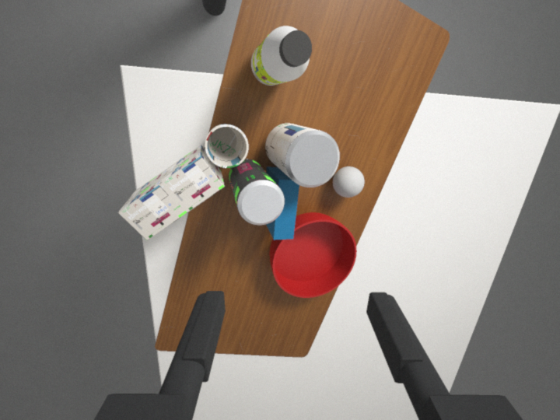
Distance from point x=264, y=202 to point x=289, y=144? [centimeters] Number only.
7.1

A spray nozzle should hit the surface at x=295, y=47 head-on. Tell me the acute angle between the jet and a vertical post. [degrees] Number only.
0

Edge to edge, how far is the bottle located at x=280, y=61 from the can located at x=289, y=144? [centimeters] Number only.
5.3

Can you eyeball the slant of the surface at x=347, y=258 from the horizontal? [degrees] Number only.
86

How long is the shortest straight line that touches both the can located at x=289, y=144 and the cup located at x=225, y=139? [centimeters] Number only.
3.5

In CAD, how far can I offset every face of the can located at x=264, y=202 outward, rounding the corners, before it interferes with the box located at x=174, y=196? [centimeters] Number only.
1.2

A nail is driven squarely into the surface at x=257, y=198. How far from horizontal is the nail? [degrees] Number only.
90

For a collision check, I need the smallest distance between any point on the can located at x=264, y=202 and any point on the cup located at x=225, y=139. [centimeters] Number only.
1.0

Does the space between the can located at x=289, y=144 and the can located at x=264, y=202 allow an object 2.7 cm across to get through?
no

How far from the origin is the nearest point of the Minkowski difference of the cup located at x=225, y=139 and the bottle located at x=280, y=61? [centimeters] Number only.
6.9

